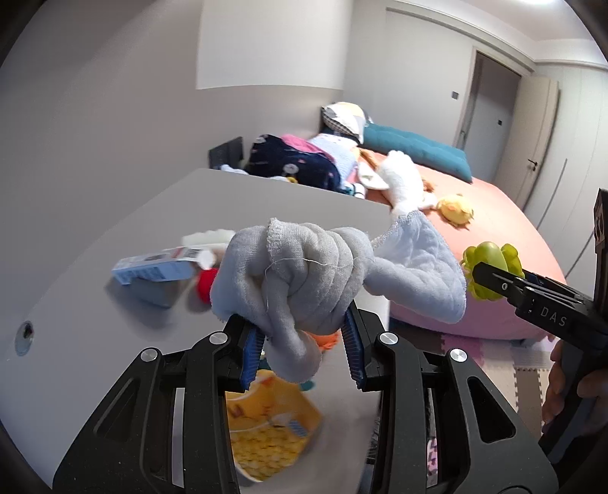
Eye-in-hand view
In this photo, of the spot at pixel (x=437, y=86) and the spot at pixel (x=376, y=415), the one closer to the camera is the spot at pixel (x=376, y=415).
Seen from the camera, the spot at pixel (x=448, y=128) lies at a depth of 231.9 centimeters.
Measured in 3D, the distance from the spot at pixel (x=135, y=112) to the spot at pixel (x=154, y=116) is 5.4 centimeters.
In camera coordinates, the spot at pixel (x=113, y=311) has a depth of 21.2 centimeters.
The spot at pixel (x=230, y=182) has a depth from the camera of 50.6 centimeters.
Compared with the spot at pixel (x=135, y=112), the spot at pixel (x=154, y=116) is farther from the lens by 5.1 centimeters.
